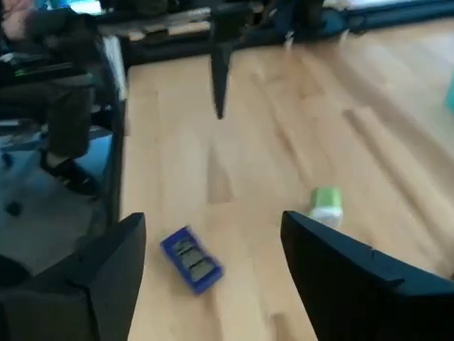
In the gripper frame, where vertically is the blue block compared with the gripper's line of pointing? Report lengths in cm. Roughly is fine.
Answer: 13 cm down
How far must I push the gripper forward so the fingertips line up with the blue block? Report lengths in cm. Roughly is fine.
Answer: 15 cm
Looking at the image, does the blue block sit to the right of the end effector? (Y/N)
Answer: N
